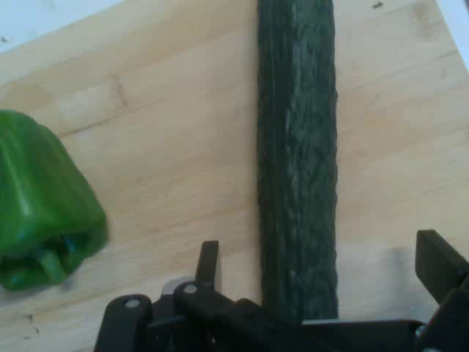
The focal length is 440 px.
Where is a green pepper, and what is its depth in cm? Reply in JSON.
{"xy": [53, 216], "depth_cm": 19.9}
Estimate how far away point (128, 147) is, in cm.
25.6
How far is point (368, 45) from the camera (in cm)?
23.7
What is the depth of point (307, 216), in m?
0.195
